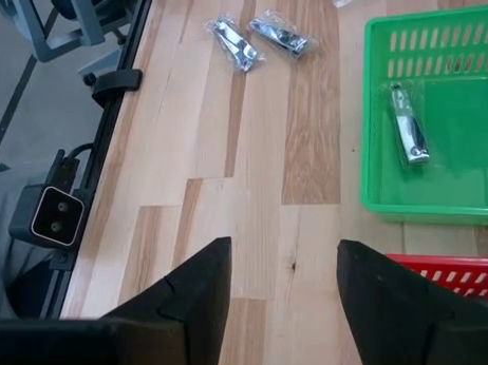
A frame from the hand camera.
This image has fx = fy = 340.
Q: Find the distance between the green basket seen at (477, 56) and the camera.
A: 25.7 centimeters
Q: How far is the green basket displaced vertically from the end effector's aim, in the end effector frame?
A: up: 6.1 centimeters
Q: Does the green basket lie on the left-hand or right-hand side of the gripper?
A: right
